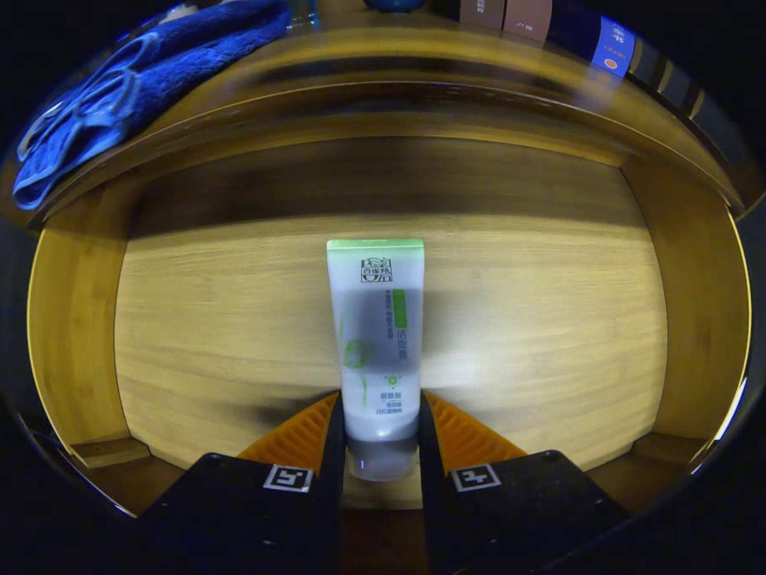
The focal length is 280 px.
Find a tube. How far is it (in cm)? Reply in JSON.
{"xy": [375, 346], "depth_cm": 11.4}
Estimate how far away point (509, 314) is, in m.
0.156
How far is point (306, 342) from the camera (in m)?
0.158
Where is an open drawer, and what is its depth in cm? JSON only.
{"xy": [532, 312], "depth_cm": 15.5}
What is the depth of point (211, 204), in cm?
18.1
